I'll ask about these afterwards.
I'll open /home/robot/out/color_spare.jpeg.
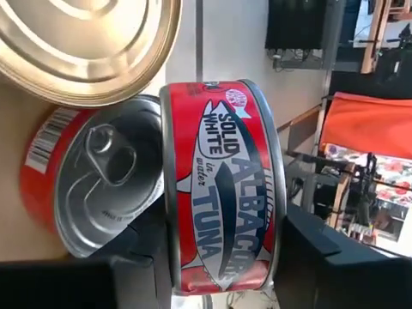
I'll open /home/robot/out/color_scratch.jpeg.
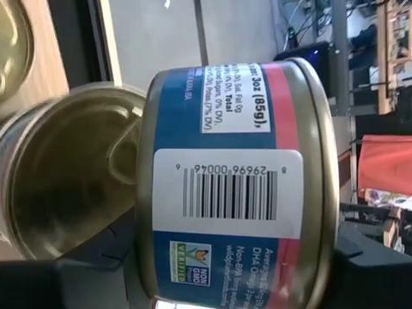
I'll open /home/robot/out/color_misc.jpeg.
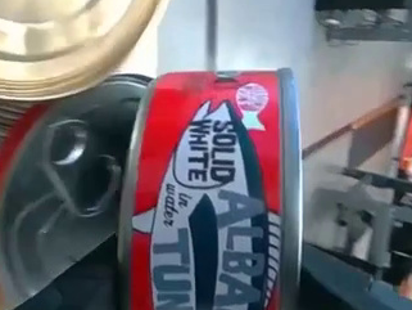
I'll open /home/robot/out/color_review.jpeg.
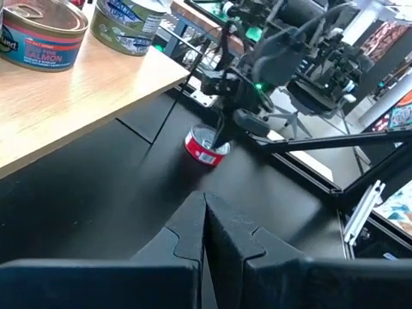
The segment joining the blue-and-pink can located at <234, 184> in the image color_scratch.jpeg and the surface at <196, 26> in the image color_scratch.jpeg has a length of 1.96 m.
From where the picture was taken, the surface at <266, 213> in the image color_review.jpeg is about 0.53 m away.
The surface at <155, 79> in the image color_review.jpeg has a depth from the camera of 0.35 m.
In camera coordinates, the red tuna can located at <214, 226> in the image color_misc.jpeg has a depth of 0.08 m.
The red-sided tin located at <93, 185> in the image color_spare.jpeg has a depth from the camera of 0.11 m.
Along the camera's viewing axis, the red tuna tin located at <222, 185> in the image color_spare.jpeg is 0.08 m out.
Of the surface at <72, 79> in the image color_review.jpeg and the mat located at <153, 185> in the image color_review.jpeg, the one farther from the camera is the mat located at <153, 185> in the image color_review.jpeg.
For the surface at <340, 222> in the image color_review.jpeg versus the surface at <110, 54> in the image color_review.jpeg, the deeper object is the surface at <340, 222> in the image color_review.jpeg.
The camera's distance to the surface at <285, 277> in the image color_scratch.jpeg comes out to 0.07 m.
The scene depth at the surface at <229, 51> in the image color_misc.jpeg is 1.93 m.
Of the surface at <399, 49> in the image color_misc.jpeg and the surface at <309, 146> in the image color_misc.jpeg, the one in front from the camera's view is the surface at <309, 146> in the image color_misc.jpeg.
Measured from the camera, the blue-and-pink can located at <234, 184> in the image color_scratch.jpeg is 0.06 m away.
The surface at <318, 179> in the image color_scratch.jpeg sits 0.06 m from the camera.
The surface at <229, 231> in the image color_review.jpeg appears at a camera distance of 0.07 m.
